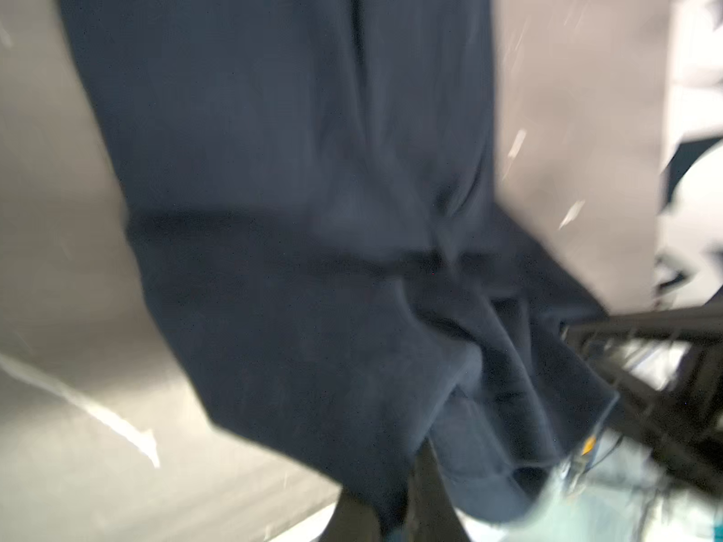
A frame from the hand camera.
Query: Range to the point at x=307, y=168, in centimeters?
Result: That's 12.2 cm.
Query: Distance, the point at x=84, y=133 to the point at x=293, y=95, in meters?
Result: About 0.078 m.
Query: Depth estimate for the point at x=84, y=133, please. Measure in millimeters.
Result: The camera is 119 mm from the point at x=84, y=133.
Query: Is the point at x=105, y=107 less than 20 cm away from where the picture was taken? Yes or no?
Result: yes
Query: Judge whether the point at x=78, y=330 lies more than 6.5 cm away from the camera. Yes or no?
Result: yes
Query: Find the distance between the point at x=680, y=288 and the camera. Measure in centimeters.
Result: Roughly 47.5 cm.
